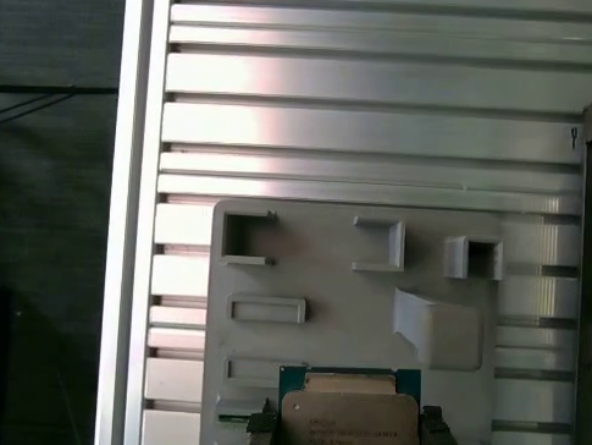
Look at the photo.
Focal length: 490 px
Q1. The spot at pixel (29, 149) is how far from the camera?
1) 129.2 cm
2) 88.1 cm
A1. 1

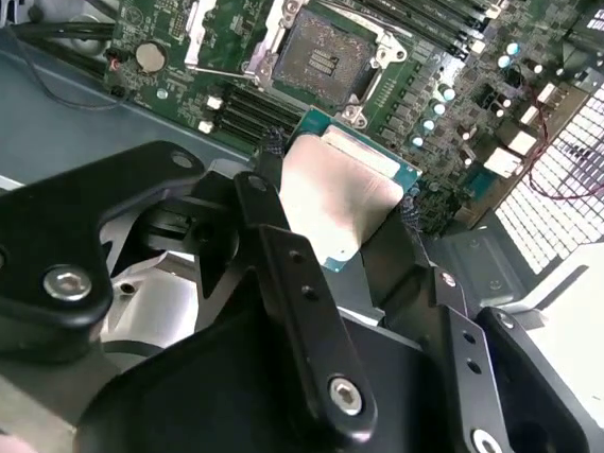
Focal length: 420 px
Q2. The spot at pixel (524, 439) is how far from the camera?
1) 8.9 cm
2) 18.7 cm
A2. 1

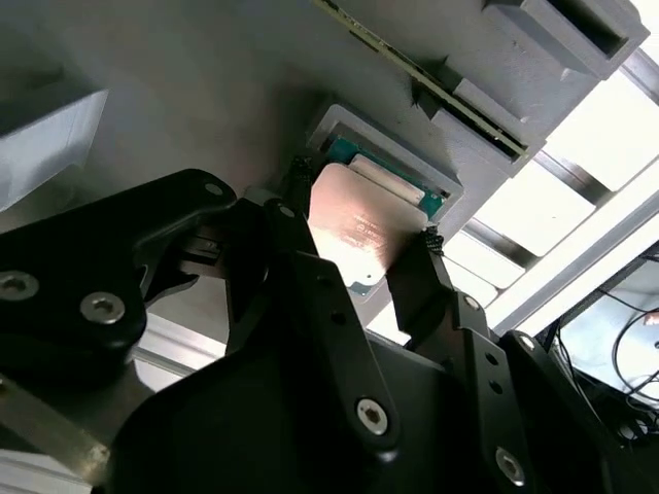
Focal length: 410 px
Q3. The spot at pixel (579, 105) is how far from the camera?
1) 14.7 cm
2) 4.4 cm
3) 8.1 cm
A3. 1

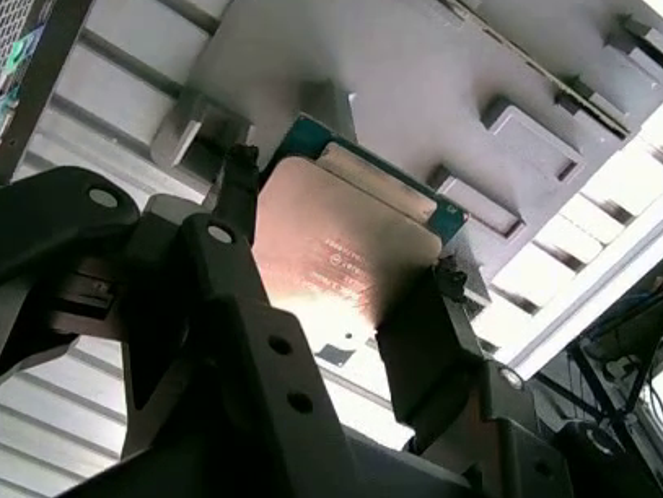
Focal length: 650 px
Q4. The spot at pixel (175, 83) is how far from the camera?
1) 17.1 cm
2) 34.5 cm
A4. 2

